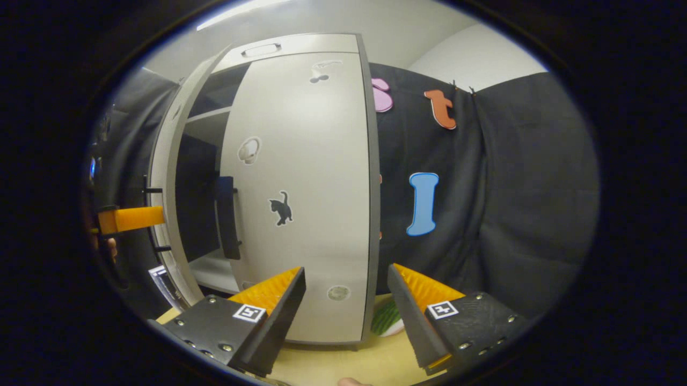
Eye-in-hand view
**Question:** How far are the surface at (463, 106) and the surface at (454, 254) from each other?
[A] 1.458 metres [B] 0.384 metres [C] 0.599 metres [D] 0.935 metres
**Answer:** D

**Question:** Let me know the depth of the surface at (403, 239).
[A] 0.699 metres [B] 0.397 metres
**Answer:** A

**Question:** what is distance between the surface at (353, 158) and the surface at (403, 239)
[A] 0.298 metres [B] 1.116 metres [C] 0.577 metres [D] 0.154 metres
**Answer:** C

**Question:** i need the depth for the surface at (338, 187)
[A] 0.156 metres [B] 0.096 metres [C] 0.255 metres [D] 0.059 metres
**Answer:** C

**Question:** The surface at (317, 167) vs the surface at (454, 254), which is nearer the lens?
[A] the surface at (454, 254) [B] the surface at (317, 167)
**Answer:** B

